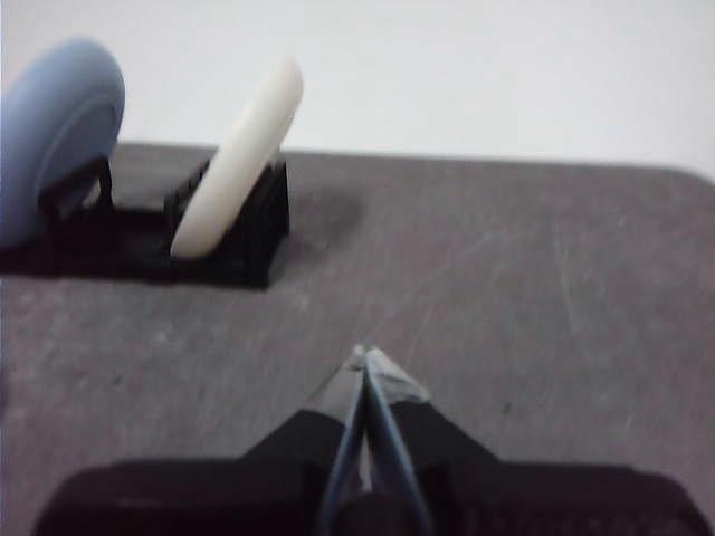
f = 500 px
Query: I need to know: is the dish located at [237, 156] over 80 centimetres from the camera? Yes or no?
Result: no
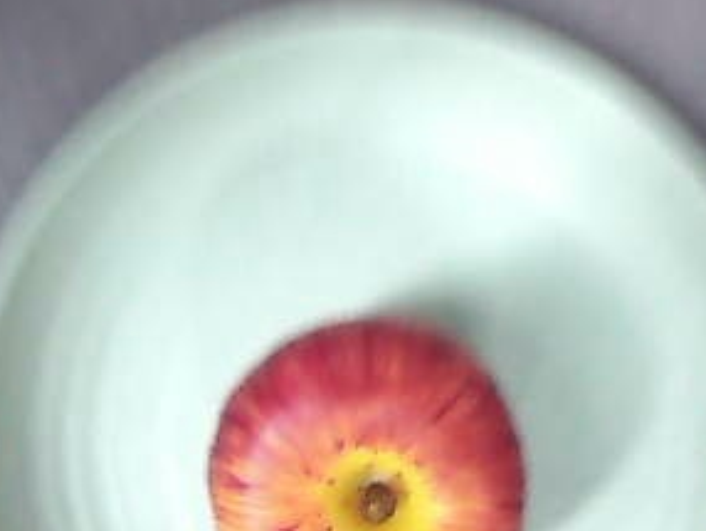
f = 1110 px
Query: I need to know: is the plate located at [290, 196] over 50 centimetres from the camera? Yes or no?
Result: no
